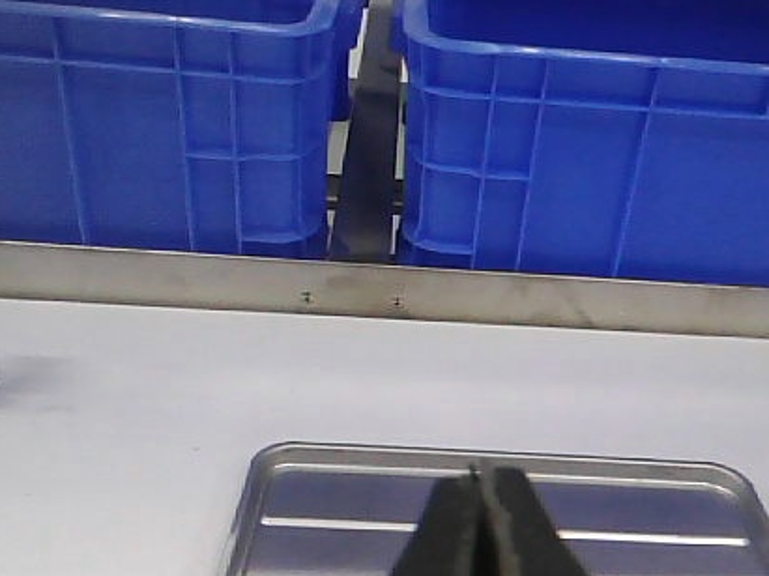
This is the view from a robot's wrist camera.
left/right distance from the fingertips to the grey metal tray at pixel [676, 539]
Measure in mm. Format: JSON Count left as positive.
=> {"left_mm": -90}
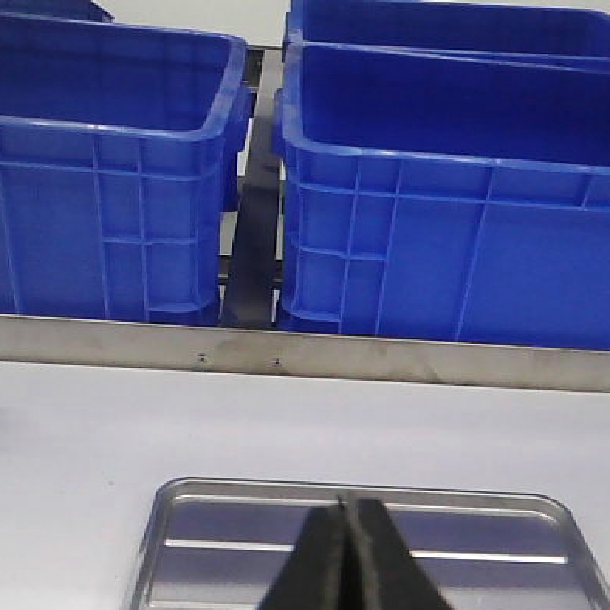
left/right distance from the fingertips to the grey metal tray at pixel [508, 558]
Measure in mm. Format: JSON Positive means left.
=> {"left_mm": -90}
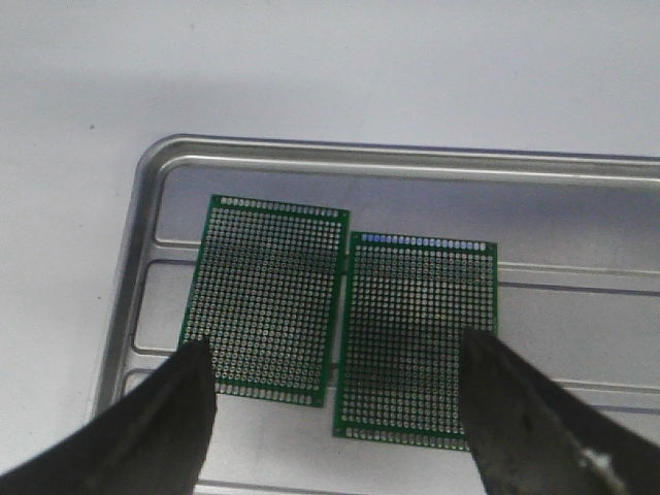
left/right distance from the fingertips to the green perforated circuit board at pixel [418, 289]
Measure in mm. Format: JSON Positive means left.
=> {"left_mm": -34}
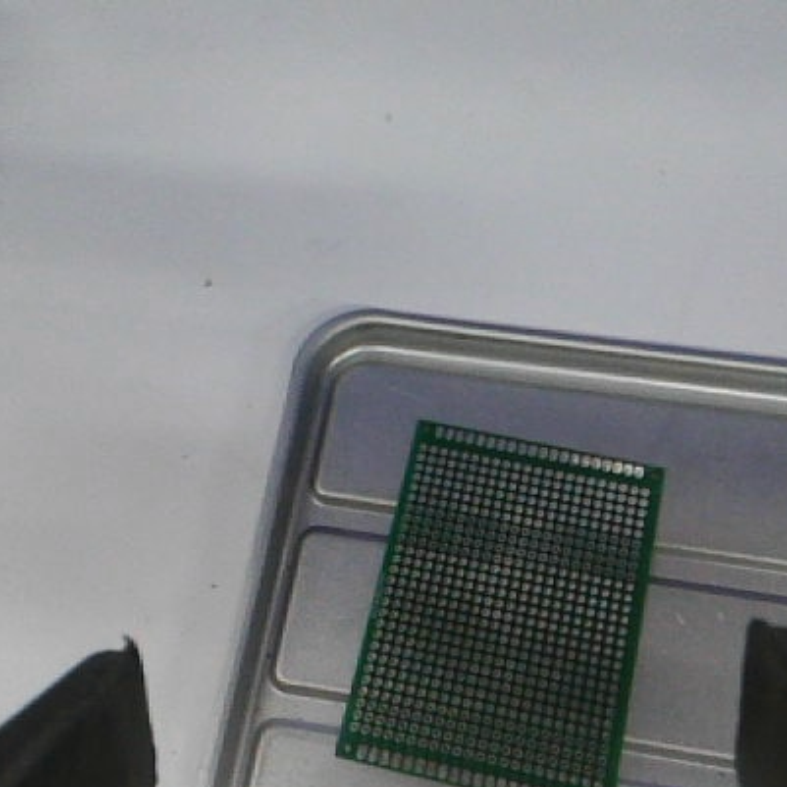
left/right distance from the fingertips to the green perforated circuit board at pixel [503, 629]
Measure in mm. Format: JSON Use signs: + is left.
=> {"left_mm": -14}
